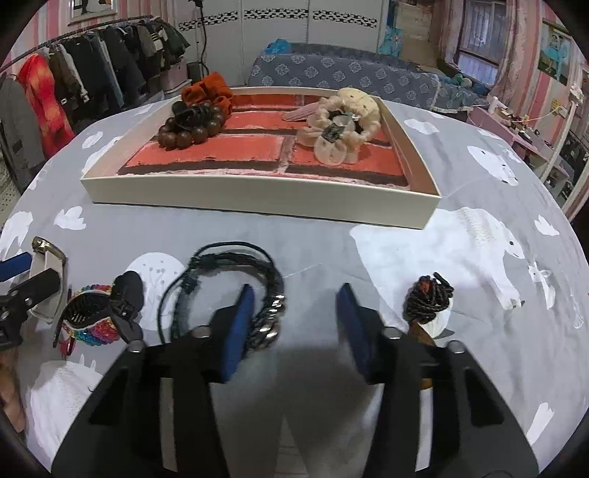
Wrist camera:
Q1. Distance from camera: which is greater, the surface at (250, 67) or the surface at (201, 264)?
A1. the surface at (250, 67)

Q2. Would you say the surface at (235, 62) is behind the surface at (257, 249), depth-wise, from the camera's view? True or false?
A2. true

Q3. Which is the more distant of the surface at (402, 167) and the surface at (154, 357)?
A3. the surface at (402, 167)

